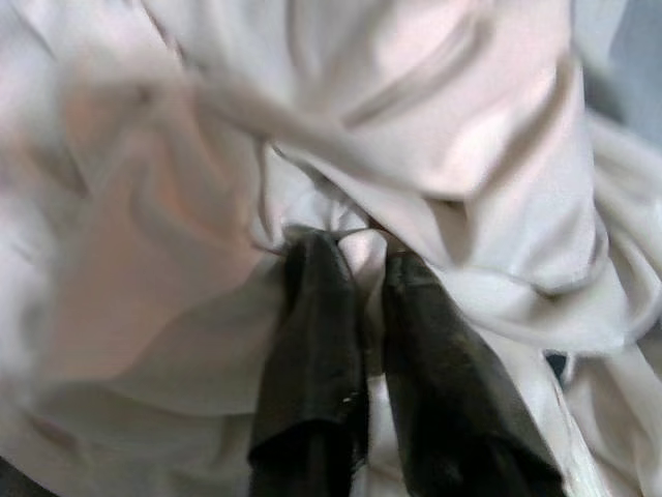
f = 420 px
Question: What's the z-distance of the spot at pixel <242, 327> from the camera? Use m. Answer in JSON.
Answer: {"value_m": 0.087}

Question: What's the z-distance of the spot at pixel <282, 80> from the camera? Use m. Answer in JSON.
Answer: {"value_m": 0.088}

Question: What's the z-distance of the spot at pixel <471, 343> from the camera? Use m. Answer in JSON.
Answer: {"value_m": 0.064}

Question: What's the z-distance of the spot at pixel <276, 108> from the camera? Use m. Answer in JSON.
Answer: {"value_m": 0.087}

Question: What's the z-distance of the spot at pixel <605, 232> from the camera? Use m. Answer in JSON.
Answer: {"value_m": 0.102}

Question: What's the z-distance of the spot at pixel <419, 231> from the camera? Use m. Answer in JSON.
Answer: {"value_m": 0.088}

Question: More than 0.2 metres between the camera and the spot at pixel <167, 176>? Answer in JSON.
Answer: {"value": false}

